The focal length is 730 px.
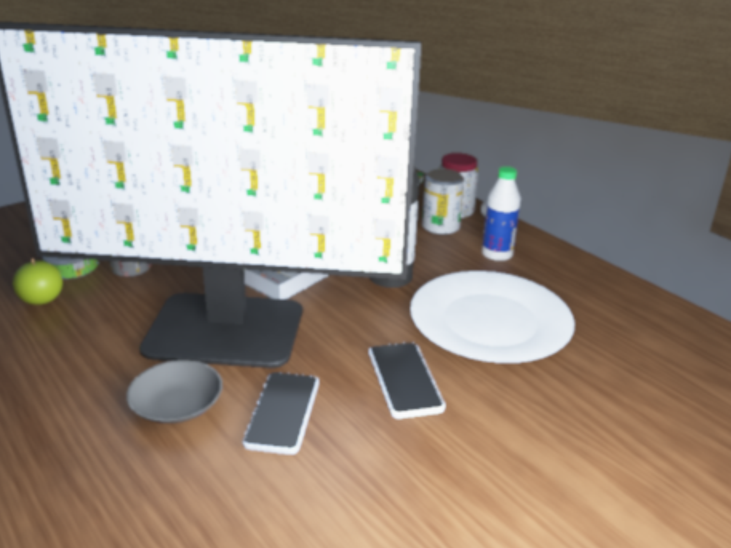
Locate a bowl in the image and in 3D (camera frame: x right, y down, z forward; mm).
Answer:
(175, 392), at (-255, 158, 993)

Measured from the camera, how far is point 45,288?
114.2 centimetres

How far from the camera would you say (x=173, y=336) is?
3.582ft

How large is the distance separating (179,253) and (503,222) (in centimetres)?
56.8

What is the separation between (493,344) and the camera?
43.52 inches

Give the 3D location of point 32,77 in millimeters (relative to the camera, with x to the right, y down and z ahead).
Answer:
(-427, -252, 938)

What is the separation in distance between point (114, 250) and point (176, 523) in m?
0.424

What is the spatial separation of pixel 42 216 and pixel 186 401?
13.40 inches

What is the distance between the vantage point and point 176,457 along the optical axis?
35.29 inches

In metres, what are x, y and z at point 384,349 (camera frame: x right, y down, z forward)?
(0.028, 0.110, 1.081)

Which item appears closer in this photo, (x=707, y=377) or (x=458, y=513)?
(x=458, y=513)

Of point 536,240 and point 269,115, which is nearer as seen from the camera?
point 269,115

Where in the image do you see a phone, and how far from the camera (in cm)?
[405,381], 101.9 cm

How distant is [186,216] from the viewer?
3.359 ft

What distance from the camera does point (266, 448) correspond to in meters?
0.905

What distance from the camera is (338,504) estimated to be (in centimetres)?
84.1

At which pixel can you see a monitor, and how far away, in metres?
(213, 165), 0.981 metres

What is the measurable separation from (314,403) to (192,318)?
266 millimetres

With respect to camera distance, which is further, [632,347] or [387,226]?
[632,347]

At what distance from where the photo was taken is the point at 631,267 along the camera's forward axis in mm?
2637

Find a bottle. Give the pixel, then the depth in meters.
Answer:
[501,216], 1.292 meters
